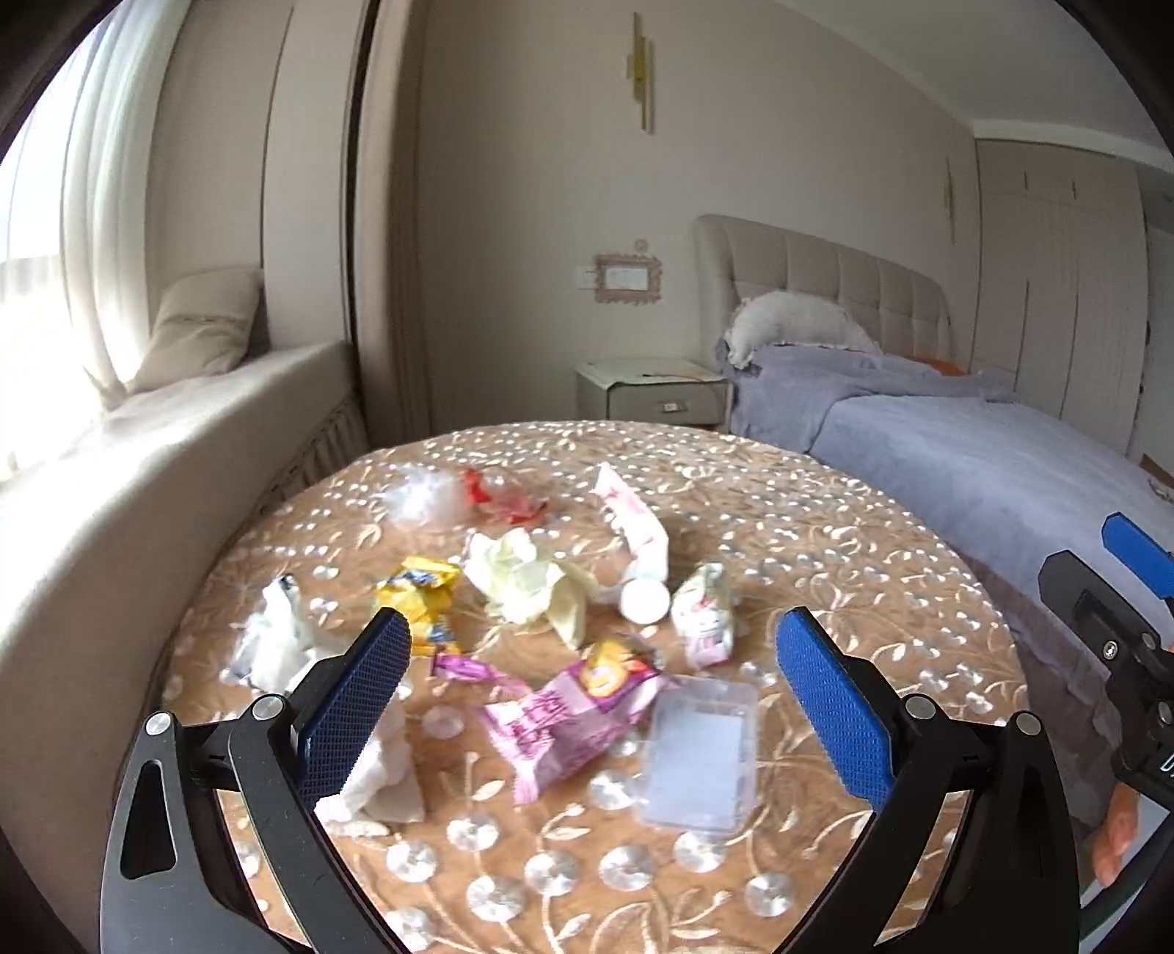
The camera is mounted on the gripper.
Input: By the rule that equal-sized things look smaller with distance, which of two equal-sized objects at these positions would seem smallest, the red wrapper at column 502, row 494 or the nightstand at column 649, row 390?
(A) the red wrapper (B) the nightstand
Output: B
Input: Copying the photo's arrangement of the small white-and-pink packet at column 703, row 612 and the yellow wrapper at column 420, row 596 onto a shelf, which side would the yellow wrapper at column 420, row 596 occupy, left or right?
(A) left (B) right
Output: A
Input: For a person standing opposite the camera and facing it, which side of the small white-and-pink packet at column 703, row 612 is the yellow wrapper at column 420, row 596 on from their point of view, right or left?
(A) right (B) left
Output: A
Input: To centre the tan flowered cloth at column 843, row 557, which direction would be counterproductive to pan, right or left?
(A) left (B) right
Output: A
